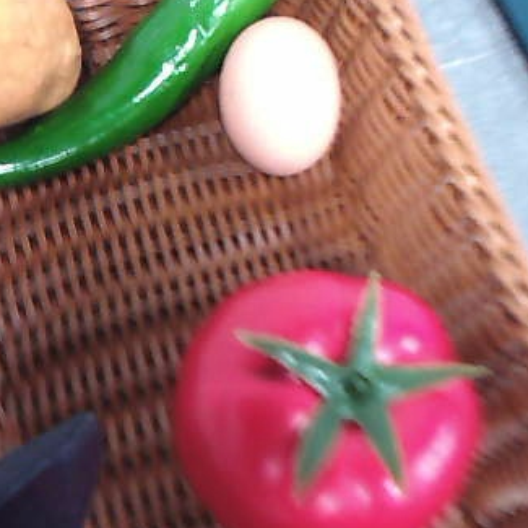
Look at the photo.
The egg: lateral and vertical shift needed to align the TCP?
Translate 3.2 cm left and 3.9 cm up.

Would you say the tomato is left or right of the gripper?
Left, that's it.

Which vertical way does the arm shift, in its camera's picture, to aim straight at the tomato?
Down in the wrist-cam view.

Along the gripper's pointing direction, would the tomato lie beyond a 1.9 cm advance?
Yep

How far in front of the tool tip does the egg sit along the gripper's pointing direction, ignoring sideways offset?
Approximately 15.1 cm.

